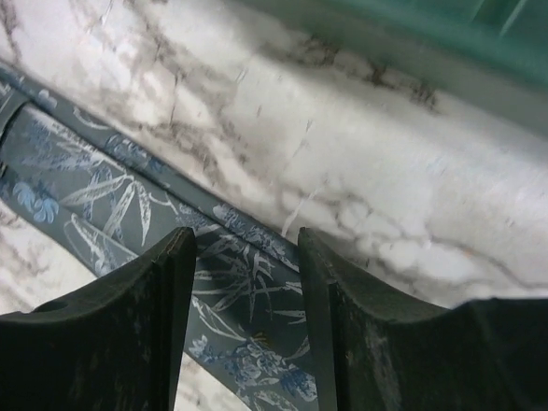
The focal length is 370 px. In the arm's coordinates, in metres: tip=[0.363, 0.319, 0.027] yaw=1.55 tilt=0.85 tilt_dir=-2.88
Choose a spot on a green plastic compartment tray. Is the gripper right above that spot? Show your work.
Green plastic compartment tray: pixel (468, 27)
Spot straight below the gripper: (250, 233)
Gap right in the image ≈ 0.064 m
Gap up in the image ≈ 0.049 m
Image right, in the arm's axes = (cos(yaw), sin(yaw)) = (cos(1.55), sin(1.55)) = (0.021, 1.000)
Image up, in the arm's axes = (-sin(yaw), cos(yaw)) = (-1.000, 0.021)
Move = gap right × image right + gap up × image up = 0.064 × (0.021, 1.000) + 0.049 × (-1.000, 0.021) = (-0.048, 0.065) m
Goal = tip + move = (0.363, 0.319) + (-0.048, 0.065) = (0.315, 0.384) m
Length of the move = √((-0.048)² + 0.065²) = 0.081 m
Lined up (within 0.02 m)? 0.081 ≥ 0.02, so no
